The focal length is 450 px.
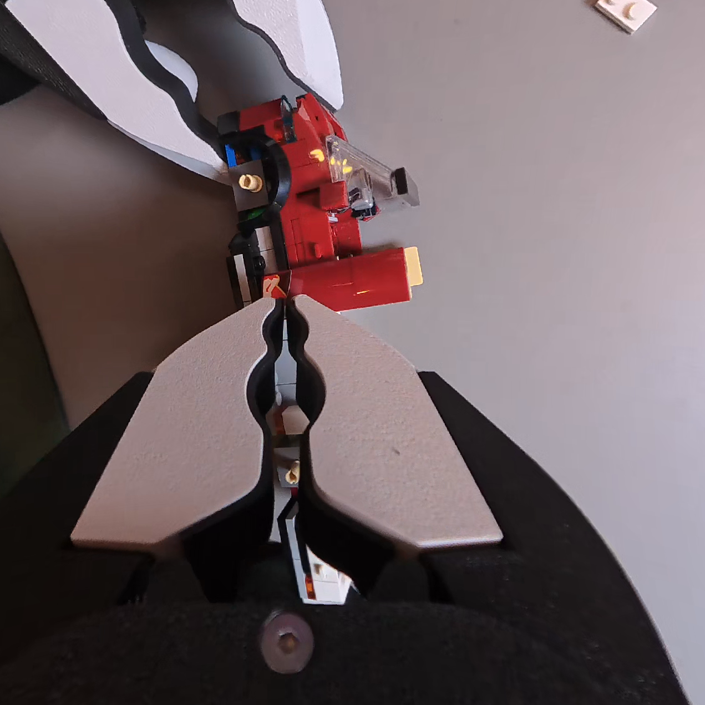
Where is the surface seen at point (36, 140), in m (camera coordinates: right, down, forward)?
(-0.177, -0.119, 0.221)

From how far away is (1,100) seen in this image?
21.5cm

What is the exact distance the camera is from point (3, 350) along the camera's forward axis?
0.744ft

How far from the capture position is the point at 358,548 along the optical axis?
0.071 meters

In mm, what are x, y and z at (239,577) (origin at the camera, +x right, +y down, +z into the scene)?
(-60, 116, 232)

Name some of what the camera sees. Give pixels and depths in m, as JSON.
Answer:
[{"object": "white two-stud plate", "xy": [625, 5], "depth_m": 0.159}, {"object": "model", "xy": [309, 201], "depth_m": 0.145}]

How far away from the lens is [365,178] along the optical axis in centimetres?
14.9

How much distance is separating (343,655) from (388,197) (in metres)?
0.129

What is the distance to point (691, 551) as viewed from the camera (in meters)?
0.205

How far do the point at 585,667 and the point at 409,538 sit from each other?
0.023m

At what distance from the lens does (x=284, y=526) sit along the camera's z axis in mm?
166

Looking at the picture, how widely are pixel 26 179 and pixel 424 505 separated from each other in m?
0.281

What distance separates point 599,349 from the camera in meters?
0.192

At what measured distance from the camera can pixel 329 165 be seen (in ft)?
0.463

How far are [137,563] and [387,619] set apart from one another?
0.111ft
